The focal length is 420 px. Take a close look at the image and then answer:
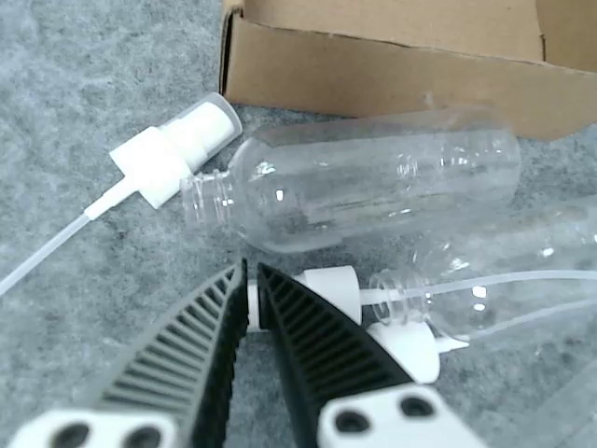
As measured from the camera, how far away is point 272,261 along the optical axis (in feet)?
0.49

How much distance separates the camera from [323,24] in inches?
7.30

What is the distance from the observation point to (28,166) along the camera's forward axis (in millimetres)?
135

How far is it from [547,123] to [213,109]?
13.5cm

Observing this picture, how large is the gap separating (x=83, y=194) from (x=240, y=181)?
0.165 ft

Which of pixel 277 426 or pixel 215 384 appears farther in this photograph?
pixel 277 426

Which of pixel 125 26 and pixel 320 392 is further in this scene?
pixel 125 26

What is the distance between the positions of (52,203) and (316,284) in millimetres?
88

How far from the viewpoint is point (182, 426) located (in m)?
0.08

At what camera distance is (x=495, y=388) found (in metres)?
0.17

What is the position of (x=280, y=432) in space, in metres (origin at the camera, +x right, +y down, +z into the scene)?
(-0.004, 0.070, 0.142)

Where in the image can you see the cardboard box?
(392, 74)

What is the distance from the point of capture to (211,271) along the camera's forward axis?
141 millimetres

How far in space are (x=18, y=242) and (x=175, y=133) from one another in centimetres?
5.9

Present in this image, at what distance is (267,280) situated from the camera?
0.13 m

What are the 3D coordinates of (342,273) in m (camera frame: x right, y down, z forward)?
(0.016, 0.016, 0.137)

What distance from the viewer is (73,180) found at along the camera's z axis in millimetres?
137
